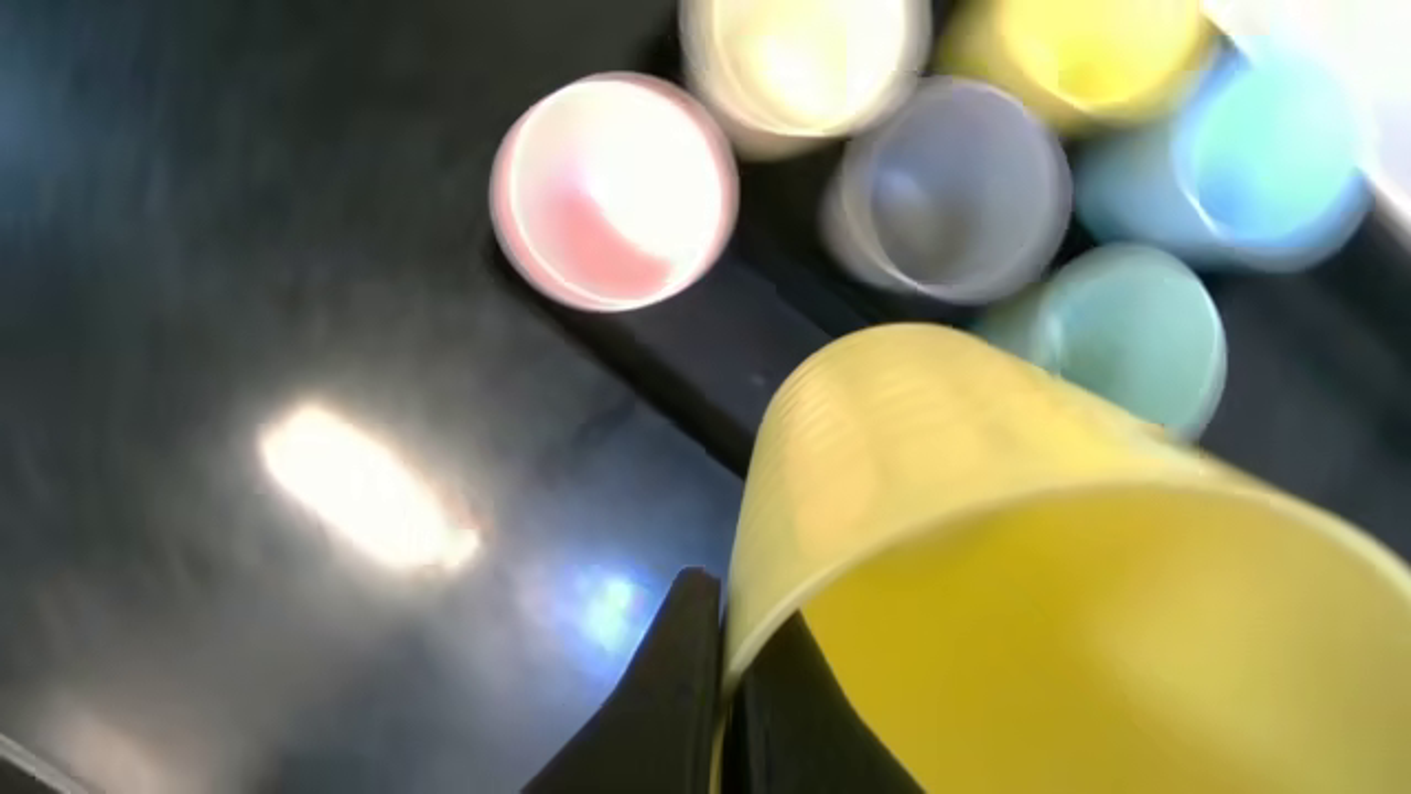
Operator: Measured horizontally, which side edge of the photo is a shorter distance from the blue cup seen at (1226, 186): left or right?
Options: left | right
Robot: right
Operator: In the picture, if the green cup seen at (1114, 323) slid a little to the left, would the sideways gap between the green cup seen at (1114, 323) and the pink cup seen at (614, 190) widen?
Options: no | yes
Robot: no
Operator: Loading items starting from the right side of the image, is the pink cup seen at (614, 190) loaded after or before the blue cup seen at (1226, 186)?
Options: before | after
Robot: after
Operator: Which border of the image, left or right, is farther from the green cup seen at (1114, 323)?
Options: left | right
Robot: left
